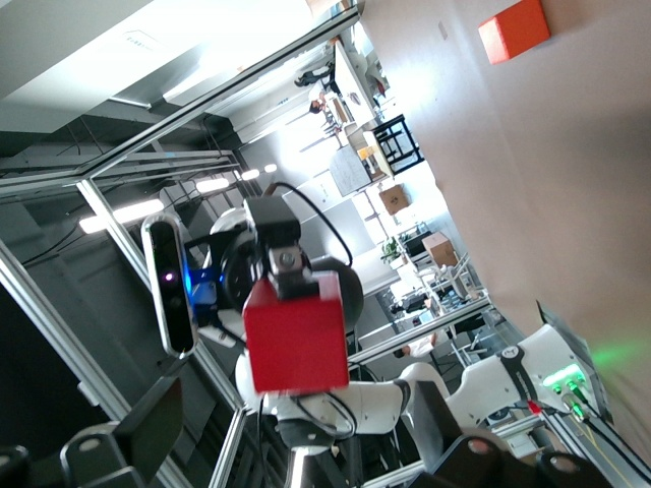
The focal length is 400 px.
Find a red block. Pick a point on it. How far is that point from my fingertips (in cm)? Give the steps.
Where the fingertips would meet: pixel (302, 388), depth ≈ 16.4 cm
Red block: pixel (295, 336), depth ≈ 24.4 cm
Forward = object depth - fingertip depth = 24.4 - 16.4 = 8.0 cm
Right of the fingertips ≈ -0.9 cm
Down from the fingertips ≈ -0.4 cm
Straight-line distance = √(forward² + right² + down²) = √(8.0² + (-0.9)² + (-0.4)²) = 8.1 cm
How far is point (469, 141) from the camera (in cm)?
86.8
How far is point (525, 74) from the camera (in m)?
0.51
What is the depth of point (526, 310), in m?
1.10
